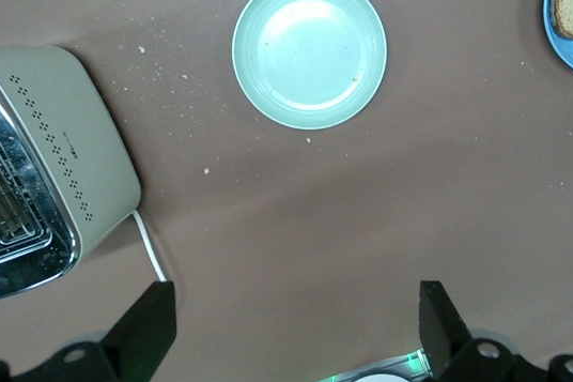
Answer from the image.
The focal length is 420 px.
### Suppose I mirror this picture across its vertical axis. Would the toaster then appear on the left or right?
right

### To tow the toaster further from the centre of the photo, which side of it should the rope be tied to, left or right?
left

